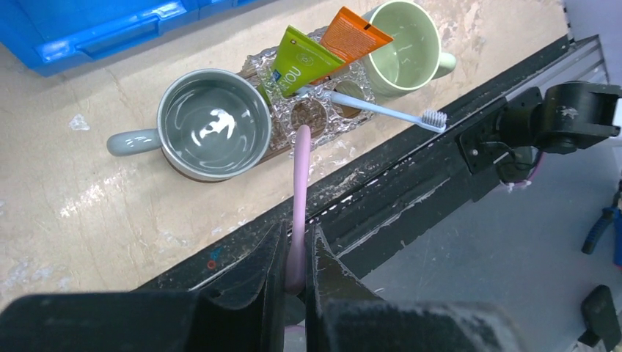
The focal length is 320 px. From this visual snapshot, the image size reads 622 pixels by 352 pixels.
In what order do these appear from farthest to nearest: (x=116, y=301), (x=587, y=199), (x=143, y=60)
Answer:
(x=587, y=199)
(x=143, y=60)
(x=116, y=301)

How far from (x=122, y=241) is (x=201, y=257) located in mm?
85

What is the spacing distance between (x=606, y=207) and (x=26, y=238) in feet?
3.03

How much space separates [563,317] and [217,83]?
2.420 ft

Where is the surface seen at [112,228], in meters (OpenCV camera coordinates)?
(-0.216, 0.054, 0.335)

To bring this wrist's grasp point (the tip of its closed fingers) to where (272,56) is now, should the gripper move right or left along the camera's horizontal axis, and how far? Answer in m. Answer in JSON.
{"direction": "left", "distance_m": 0.030}

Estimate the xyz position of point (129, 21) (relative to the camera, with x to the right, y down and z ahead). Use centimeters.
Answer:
(-16.7, -14.0, 28.2)

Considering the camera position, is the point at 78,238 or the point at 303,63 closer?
the point at 303,63

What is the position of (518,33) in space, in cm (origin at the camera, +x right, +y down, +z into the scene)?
(34.7, -24.6, 53.5)

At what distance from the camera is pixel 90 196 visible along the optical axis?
32.7cm

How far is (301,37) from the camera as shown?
0.21m

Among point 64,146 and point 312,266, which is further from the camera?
point 64,146

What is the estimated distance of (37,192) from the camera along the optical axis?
12.21 inches

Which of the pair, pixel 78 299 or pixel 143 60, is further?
pixel 143 60

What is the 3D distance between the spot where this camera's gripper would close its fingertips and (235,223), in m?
0.25

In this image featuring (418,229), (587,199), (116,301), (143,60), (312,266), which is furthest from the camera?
(587,199)

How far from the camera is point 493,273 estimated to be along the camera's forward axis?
20.88 inches

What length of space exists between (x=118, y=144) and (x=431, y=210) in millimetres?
411

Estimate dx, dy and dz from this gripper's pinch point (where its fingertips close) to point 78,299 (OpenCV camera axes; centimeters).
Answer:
(-1.8, -1.2, -11.5)

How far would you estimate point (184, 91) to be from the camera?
27.6cm

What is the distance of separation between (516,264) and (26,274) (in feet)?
2.25

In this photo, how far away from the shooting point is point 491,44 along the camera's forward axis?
1.688 feet

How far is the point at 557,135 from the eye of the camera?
404 mm

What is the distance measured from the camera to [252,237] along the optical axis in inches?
15.61

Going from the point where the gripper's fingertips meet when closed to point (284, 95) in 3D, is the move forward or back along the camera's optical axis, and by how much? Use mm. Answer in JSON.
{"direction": "forward", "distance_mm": 143}

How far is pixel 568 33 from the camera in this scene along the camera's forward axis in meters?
0.60

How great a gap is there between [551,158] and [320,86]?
1.661 ft
